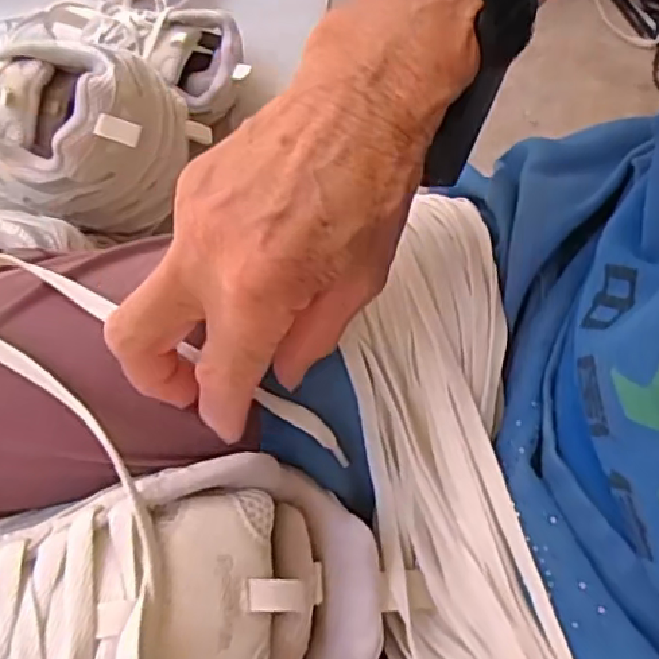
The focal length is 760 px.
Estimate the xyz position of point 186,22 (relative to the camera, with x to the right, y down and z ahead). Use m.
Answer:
(-0.146, -0.318, 0.768)

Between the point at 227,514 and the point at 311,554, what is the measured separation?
5.9 cm

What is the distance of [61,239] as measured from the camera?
0.53m

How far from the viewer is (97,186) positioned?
567 millimetres

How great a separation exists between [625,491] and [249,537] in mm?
132

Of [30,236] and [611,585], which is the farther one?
[30,236]

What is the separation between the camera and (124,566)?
263 mm

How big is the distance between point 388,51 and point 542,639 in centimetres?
21.3

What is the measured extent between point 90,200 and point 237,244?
1.264 feet

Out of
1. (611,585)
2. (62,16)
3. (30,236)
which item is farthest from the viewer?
(62,16)

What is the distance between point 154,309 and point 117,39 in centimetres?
60.2

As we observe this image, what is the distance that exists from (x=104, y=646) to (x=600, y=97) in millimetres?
790

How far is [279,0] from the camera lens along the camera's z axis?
0.94m

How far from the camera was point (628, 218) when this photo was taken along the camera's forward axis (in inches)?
11.47

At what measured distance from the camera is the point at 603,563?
0.27 m

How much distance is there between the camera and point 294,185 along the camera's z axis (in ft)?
0.77

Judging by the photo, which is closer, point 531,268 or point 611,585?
point 611,585

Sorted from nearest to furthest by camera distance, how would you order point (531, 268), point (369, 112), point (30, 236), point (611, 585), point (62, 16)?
point (369, 112) < point (611, 585) < point (531, 268) < point (30, 236) < point (62, 16)

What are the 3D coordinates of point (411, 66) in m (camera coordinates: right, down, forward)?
(0.027, -0.086, 0.237)

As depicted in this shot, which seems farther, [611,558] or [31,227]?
[31,227]

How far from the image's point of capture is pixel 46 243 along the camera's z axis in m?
0.52

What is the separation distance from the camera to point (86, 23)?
0.80 meters

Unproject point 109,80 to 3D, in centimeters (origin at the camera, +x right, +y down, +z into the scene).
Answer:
(-15.3, -17.6, 53.2)
